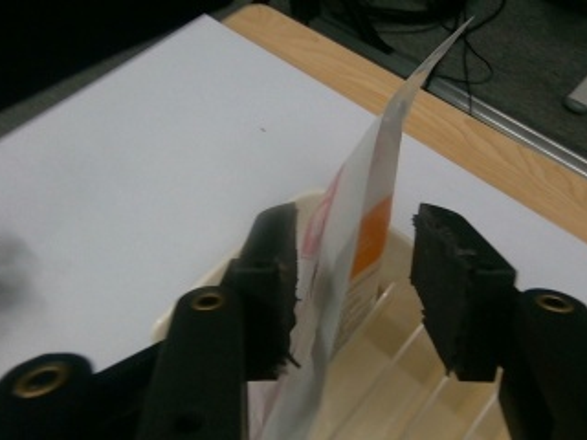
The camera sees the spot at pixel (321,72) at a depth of 447 mm.
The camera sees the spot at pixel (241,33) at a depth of 493 mm.
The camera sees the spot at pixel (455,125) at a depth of 387 mm.
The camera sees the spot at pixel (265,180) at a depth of 350 mm.
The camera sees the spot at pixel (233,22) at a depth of 506 mm.
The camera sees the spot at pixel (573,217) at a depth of 328 mm.
